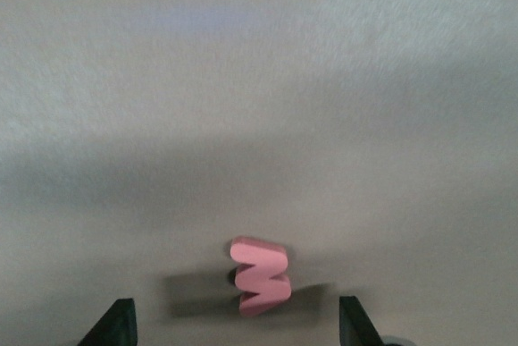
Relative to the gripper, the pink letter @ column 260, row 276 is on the right.
